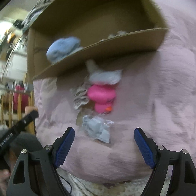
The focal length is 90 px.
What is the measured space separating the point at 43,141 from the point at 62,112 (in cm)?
14.1

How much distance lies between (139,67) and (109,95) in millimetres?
70

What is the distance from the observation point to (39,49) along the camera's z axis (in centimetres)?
20.6

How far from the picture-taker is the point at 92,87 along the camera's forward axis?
0.479 feet

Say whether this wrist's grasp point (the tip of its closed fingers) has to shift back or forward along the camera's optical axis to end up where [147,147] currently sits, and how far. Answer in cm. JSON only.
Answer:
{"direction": "back", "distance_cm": 5.7}

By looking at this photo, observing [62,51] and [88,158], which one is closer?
[88,158]

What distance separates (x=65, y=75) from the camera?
0.754 ft

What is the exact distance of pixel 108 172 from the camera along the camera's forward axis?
0.108 metres

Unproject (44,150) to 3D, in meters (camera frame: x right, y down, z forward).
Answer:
(-0.051, 0.047, 0.065)

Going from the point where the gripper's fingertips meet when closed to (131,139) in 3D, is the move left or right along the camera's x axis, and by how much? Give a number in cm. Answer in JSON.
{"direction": "right", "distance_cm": 3.7}

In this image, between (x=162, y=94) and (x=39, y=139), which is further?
(x=39, y=139)

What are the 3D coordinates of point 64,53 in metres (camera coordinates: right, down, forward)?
(-0.072, -0.094, 0.172)

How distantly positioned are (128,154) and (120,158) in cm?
1.4

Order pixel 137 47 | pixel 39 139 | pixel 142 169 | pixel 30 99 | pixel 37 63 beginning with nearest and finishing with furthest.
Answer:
pixel 142 169
pixel 137 47
pixel 37 63
pixel 39 139
pixel 30 99

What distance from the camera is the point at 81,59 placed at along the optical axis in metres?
0.141

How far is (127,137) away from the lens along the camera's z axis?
12.1 centimetres

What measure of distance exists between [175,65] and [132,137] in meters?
0.130

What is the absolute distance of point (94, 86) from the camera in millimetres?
145

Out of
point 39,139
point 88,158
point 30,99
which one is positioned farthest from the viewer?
point 30,99

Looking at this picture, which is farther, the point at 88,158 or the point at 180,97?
the point at 88,158

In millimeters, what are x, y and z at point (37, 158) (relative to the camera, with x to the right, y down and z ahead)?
(-55, 52, 56)

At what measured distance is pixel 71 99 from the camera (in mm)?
207

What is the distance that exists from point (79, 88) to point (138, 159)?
145 mm

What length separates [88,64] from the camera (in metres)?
0.163

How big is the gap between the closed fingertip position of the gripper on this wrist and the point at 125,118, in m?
0.036

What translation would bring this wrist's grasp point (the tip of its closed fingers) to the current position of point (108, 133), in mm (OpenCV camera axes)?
(5, 7, 4)

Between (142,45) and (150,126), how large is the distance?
11.6 centimetres
